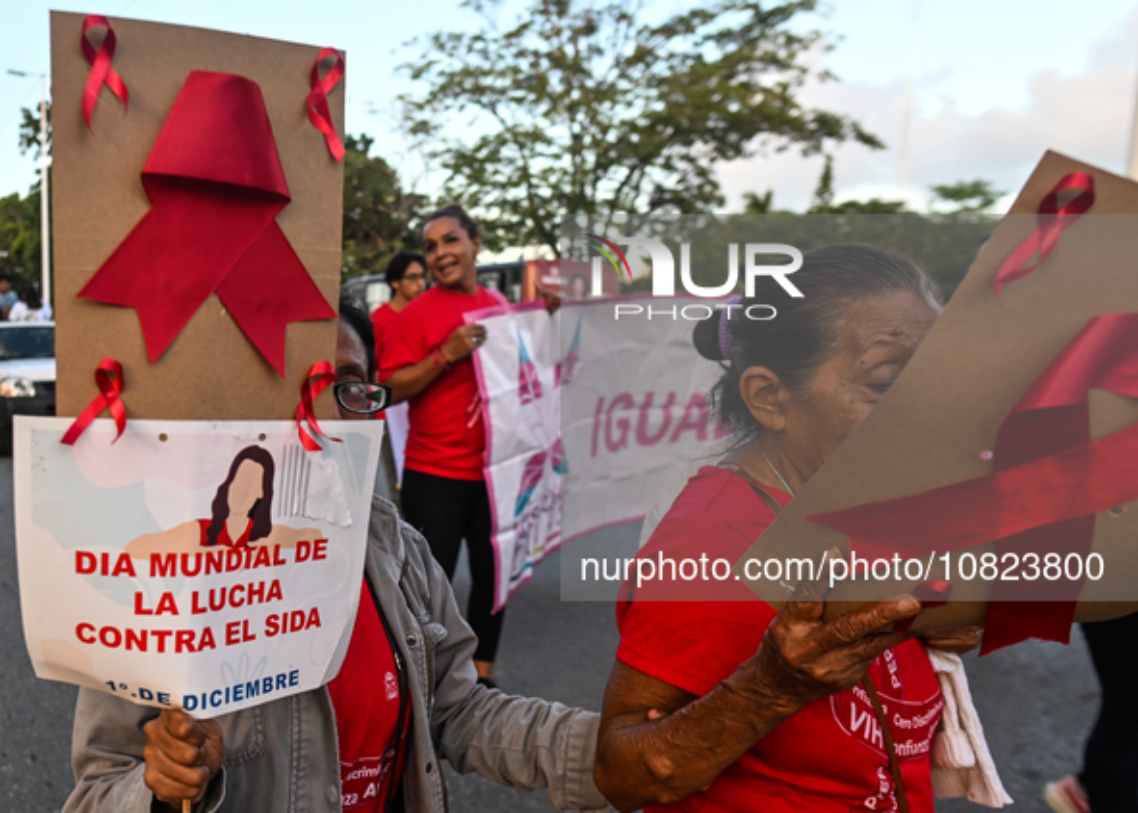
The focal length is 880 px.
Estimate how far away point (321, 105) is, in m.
1.051
